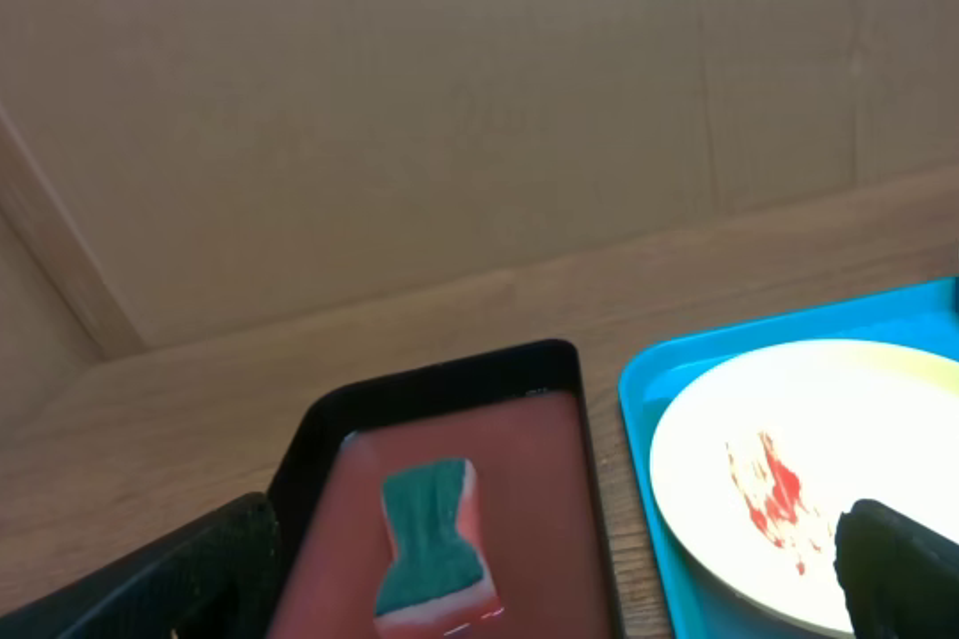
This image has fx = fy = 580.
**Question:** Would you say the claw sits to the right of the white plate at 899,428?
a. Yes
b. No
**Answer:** b

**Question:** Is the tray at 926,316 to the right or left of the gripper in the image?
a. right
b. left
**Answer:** a

